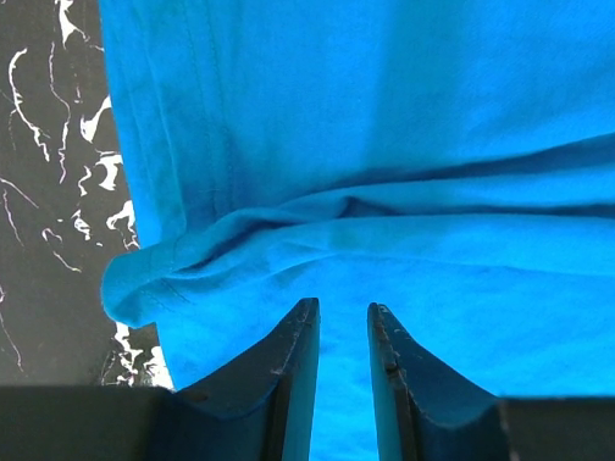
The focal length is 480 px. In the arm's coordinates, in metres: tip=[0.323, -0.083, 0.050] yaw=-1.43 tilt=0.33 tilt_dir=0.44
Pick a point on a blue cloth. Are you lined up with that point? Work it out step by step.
Blue cloth: at (485, 145)
Where the gripper would land: (353, 259)
Error right in the picture ≈ 0.039 m
Error up in the picture ≈ 0.048 m
Picture right, in the arm's axes = (cos(yaw), sin(yaw)) = (cos(-1.43), sin(-1.43)) = (0.140, -0.990)
Picture up, in the arm's axes = (-sin(yaw), cos(yaw)) = (0.990, 0.140)
Move = error right × picture right + error up × picture up = 0.039 × (0.140, -0.990) + 0.048 × (0.990, 0.140) = (0.053, -0.032) m
Target = tip + move = (0.323, -0.083) + (0.053, -0.032) = (0.376, -0.115) m
Distance to move = √(0.053² + (-0.032)²) = 0.062 m
Lined up (within 0.02 m)? 0.062 ≥ 0.02, so no
